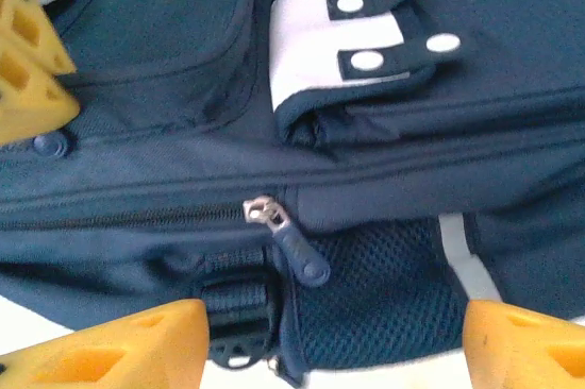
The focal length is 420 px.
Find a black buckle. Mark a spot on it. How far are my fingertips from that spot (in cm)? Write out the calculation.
Where the fingertips would meet: pixel (337, 321), depth ≈ 9.3 cm
Black buckle: pixel (245, 324), depth ≈ 16.2 cm
Ahead = object depth - fingertip depth = 16.2 - 9.3 = 6.9 cm
Right of the fingertips ≈ -3.5 cm
Down from the fingertips ≈ 2.7 cm
Distance = sqrt(ahead^2 + right^2 + down^2) = sqrt(6.9^2 + (-3.5)^2 + 2.7^2) = 8.2 cm
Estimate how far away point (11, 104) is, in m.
0.118
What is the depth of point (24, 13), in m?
0.134
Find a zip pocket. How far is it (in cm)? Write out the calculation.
Location: (136, 234)
Edge pixels: (7, 218), (309, 243)
Size in pixels = sqrt((309 - 7)^2 + (243 - 218)^2) = 303 px
True size ≈ 12.0 cm
Distance = focal length * true size / size in pixels = 420 * 12.0 / 303 = 16.6 cm
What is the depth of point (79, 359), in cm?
7.0
